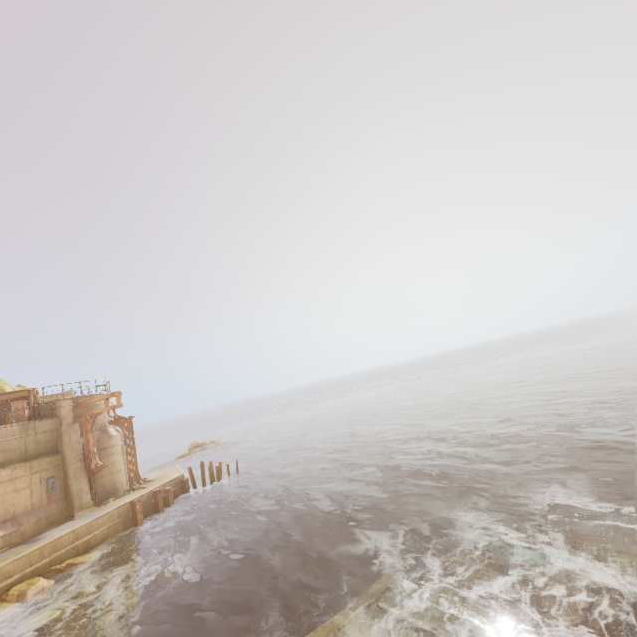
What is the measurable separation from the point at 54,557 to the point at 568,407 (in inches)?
1361

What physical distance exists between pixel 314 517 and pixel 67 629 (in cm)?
1020

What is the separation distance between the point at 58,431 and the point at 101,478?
4106 mm

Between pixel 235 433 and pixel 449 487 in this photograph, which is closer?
pixel 449 487

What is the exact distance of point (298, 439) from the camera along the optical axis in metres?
41.5

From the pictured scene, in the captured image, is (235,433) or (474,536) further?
(235,433)

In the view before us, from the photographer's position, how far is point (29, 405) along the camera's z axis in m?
19.8

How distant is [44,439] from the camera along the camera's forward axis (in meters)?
18.8

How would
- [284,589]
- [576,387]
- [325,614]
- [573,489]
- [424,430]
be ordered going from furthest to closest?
[576,387] > [424,430] > [573,489] > [284,589] > [325,614]

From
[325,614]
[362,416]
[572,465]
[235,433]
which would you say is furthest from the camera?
[235,433]

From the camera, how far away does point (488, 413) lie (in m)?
30.4

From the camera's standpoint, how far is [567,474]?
14.7m

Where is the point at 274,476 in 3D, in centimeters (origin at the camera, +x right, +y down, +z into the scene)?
(-364, 1318, 2650)

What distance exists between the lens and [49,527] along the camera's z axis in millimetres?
17323

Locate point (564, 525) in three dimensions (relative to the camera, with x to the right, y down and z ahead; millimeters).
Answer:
(8190, 6922, 10622)

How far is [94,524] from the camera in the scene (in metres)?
17.3

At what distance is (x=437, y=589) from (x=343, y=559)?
4596 mm

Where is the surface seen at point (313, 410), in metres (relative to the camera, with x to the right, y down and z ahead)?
(-1.17, 22.31, 76.72)

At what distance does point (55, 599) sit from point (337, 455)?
63.9ft

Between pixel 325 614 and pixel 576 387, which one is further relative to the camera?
pixel 576 387

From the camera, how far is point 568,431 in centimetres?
2027

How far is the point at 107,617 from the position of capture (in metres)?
11.1

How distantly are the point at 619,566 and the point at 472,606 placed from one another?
12.9ft
